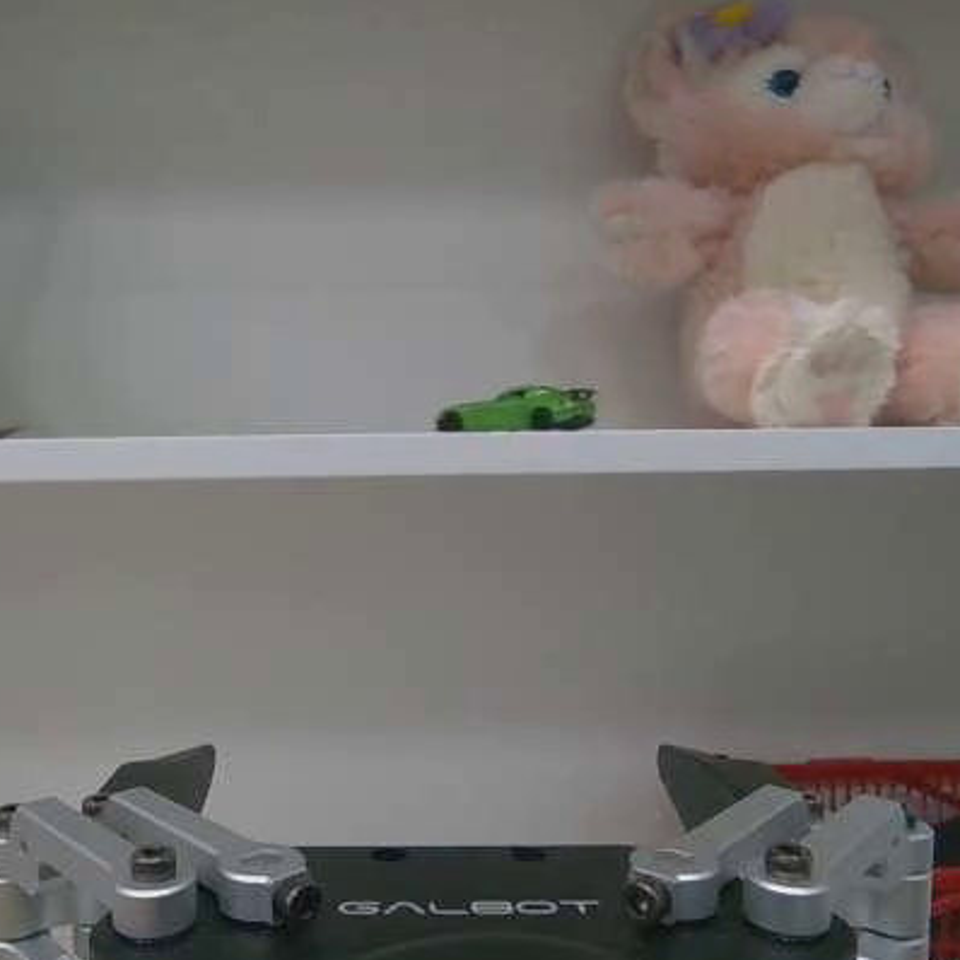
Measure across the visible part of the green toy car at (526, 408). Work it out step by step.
Real size ≈ 7.4 cm
Edges: (447, 408), (594, 408)
Apparent size = 594 - 447 = 147 px
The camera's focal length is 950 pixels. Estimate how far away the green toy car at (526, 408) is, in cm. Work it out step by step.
Depth = focal length · real size / apparent size = 950 · 7.4 / 147 = 47.8 cm
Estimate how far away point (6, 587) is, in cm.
64.2
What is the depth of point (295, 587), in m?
0.649
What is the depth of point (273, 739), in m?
0.658
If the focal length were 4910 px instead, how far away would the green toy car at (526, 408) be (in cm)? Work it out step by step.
Depth = focal length · real size / apparent size = 4910 · 7.4 / 147 = 247.2 cm
